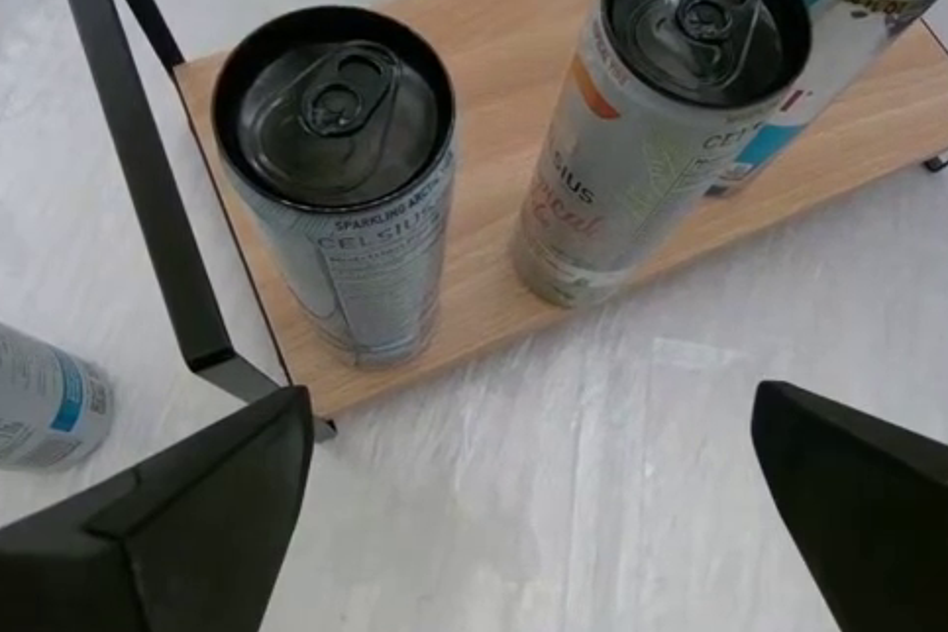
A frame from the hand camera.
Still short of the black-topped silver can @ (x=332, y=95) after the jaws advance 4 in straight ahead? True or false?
False
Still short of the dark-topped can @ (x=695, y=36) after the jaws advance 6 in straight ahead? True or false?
False
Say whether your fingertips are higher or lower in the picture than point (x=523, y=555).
Higher
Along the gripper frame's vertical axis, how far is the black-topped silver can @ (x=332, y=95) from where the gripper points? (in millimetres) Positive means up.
52
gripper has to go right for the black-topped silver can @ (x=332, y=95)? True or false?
False
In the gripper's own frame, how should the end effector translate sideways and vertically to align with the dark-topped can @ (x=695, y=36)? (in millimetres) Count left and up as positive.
[-44, 66]
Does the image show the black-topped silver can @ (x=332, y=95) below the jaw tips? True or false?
False
